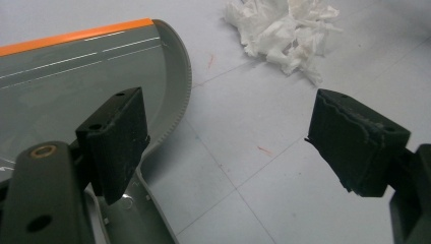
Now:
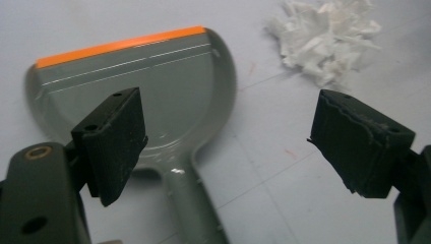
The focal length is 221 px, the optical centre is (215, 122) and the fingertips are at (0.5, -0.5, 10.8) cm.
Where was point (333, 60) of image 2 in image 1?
[297, 45]
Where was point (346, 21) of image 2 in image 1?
[304, 4]
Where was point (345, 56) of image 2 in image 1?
[308, 39]
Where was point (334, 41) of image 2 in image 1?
[295, 25]
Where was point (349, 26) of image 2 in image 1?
[308, 10]
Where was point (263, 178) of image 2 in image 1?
[236, 183]
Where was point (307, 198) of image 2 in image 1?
[290, 201]
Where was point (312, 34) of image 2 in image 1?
[272, 18]
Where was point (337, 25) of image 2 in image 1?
[296, 10]
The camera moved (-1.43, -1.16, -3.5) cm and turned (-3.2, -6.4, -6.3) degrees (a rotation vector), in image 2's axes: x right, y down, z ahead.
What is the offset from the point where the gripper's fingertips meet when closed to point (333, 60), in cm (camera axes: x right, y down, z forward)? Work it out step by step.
Same point in image 1: (297, 45)
Lens distortion: small
With the camera's turn undone = (297, 45) rotated by (3.2, 6.4, 6.3) degrees = (338, 38)
Parallax in y = 38 - 60 = -22 px
Pixels from centre = 38 - 122 = -84 px
Depth = (focal length · move down - pixels from centre · move ahead) / parallax = (221 · (-1.16) - (-84) · (-3.5)) / (-22) = (-256.36 - 294) / (-22) = -550.36 / (-22) = 25.0 cm
Right of the camera ≈ 13.5 cm
Down from the camera ≈ -7.0 cm
From the fingertips = (right, down, depth) - fingertips = (13.5, -7.0, 25.0) - (0.5, -0.5, 10.8) = (13.0, -6.5, 14.2) cm
Between the fingers? no
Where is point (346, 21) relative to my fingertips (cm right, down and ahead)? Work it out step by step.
Same point in image 1: (304, 4)
Lens distortion: small
With the camera's turn undone = (304, 4) rotated by (3.2, 6.4, 6.3) degrees = (352, -7)
Parallax in y = -7 - 21 = -28 px
Pixels from centre = -7 - 122 = -129 px
Depth = (focal length · move down - pixels from centre · move ahead) / parallax = (221 · (-1.16) - (-129) · (-3.5)) / (-28) = (-256.36 - 451.5) / (-28) = -707.86 / (-28) = 25.3 cm
Right of the camera = (x - centre x) · depth / focal length = (346 - 215) · 25.3 / 221 = 15.0 cm
Down from the camera = (y - centre y) · depth / focal length = (21 - 122) · 25.3 / 221 = -11.6 cm
From the fingertips = (right, down, depth) - fingertips = (15.0, -11.6, 25.3) - (0.5, -0.5, 10.8) = (14.5, -11.1, 14.5) cm
Between the fingers? no
